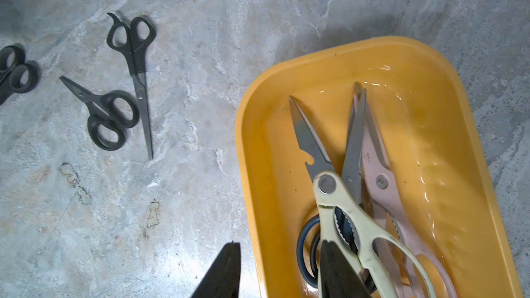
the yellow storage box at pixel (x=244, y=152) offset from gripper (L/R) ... 1 inch to the left
